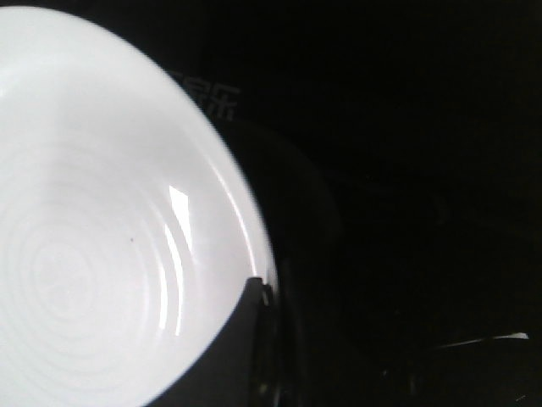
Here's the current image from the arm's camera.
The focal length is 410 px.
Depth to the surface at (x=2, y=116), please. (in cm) around 12.5 cm
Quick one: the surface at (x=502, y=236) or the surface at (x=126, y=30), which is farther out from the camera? the surface at (x=126, y=30)
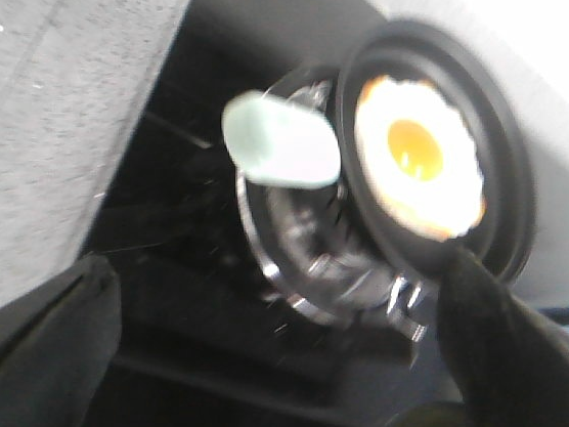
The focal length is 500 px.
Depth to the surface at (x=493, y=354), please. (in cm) around 8.9 cm
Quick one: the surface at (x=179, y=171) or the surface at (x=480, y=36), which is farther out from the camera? the surface at (x=480, y=36)
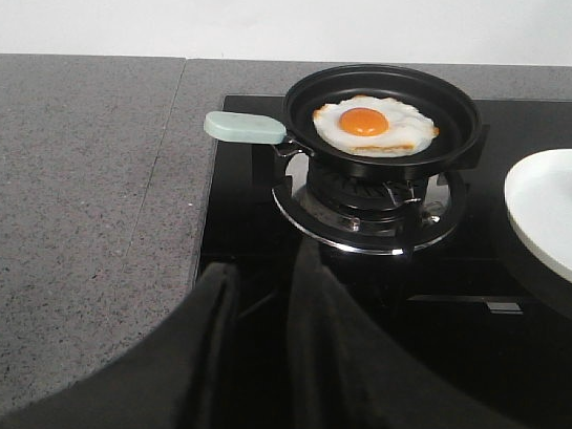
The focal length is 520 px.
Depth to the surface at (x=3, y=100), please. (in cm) around 58.7 cm
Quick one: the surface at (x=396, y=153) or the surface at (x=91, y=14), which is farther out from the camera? the surface at (x=91, y=14)
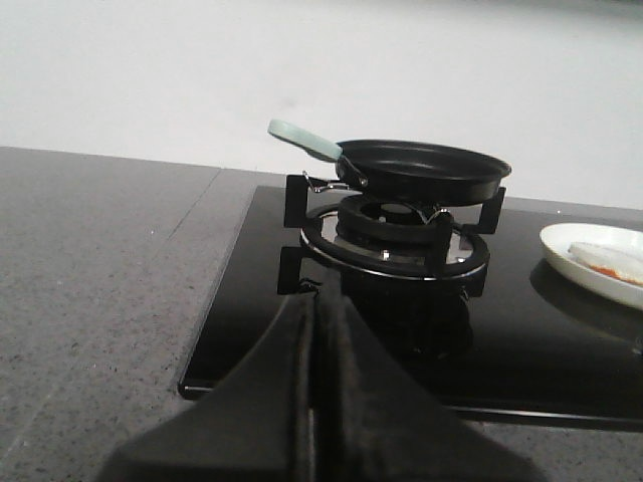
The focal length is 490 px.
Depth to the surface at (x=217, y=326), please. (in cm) around 31.0 cm
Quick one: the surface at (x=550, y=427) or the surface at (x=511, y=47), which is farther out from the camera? the surface at (x=511, y=47)
